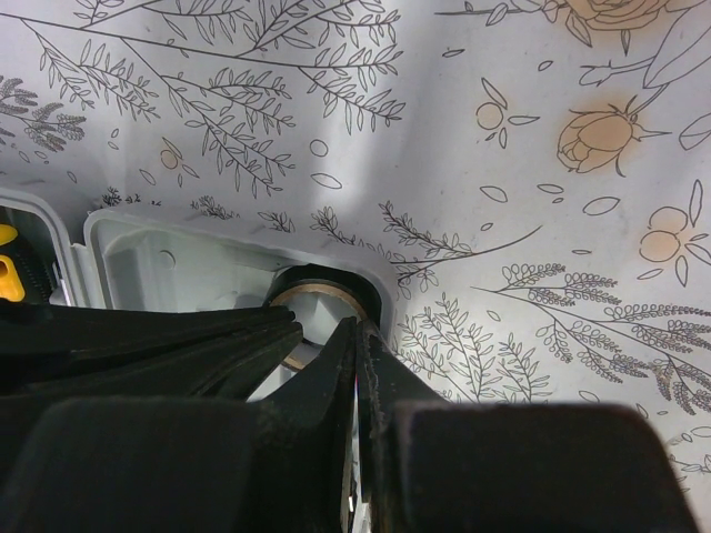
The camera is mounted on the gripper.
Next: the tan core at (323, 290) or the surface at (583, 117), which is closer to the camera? Measured from the camera, the closer of the tan core at (323, 290) and the surface at (583, 117) is the surface at (583, 117).
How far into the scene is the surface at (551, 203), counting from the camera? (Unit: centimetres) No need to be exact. The surface at (551, 203) has a depth from the camera of 13 centimeters.
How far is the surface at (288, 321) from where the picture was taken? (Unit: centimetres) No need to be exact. The distance between the lens and the surface at (288, 321) is 15 centimeters.
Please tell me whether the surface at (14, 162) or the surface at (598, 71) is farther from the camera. Between the surface at (14, 162) and the surface at (598, 71), the more distant from the lens is the surface at (14, 162).
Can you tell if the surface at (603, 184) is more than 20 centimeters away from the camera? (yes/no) No.
